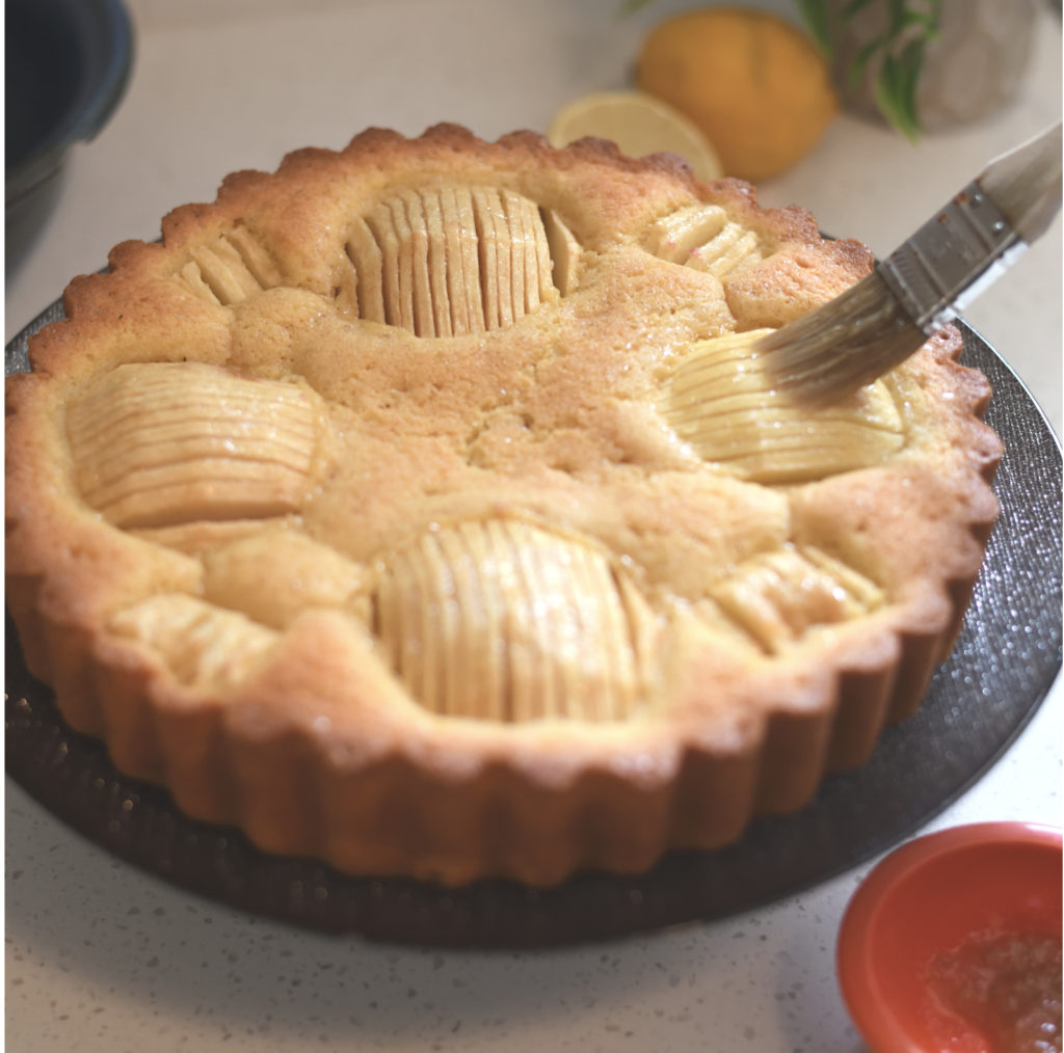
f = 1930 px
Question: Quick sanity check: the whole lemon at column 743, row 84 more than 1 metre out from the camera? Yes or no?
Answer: No

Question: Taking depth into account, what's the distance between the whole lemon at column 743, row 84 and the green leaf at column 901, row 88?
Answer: 0.058 metres

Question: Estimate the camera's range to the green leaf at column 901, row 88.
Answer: 0.677 metres

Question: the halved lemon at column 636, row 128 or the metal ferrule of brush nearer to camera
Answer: The metal ferrule of brush

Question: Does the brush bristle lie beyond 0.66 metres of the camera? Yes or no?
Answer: No

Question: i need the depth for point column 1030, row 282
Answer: 0.662 metres

